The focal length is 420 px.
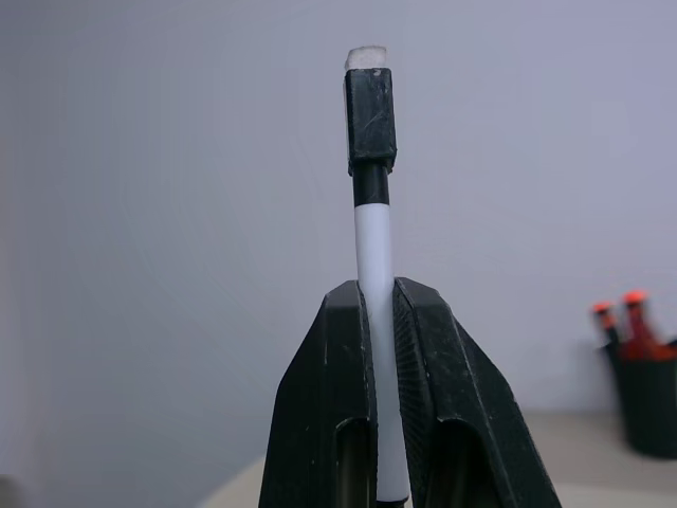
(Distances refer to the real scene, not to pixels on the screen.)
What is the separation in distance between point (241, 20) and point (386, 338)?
2.773 ft

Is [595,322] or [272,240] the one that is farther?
[272,240]

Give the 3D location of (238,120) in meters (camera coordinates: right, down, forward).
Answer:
(-0.190, -0.258, 0.798)

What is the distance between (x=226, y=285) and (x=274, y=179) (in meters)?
0.235

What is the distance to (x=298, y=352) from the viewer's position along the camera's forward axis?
0.072m

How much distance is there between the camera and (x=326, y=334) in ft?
0.234

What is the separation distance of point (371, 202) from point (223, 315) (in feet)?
2.611

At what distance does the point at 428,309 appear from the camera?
7.5cm

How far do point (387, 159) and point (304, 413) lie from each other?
66 millimetres

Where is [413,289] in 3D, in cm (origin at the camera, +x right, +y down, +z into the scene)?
(1.5, 0.7, 8.5)

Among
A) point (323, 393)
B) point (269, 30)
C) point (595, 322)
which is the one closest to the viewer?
point (323, 393)

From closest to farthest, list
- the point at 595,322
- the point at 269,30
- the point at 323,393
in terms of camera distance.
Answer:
the point at 323,393 → the point at 595,322 → the point at 269,30

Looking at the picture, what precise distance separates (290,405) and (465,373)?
0.089 ft

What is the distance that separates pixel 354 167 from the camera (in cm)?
10.7

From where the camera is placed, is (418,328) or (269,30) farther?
(269,30)

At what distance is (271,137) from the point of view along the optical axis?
2.547ft

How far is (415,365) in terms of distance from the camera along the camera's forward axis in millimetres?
68

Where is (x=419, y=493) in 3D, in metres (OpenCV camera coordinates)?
(0.013, 0.038, 0.066)

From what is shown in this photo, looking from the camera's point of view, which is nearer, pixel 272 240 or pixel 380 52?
pixel 380 52

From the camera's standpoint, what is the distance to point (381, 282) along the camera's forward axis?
97 mm

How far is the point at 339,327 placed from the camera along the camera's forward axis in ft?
0.238

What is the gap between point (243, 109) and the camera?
0.792 m

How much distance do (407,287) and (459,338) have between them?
0.063 feet
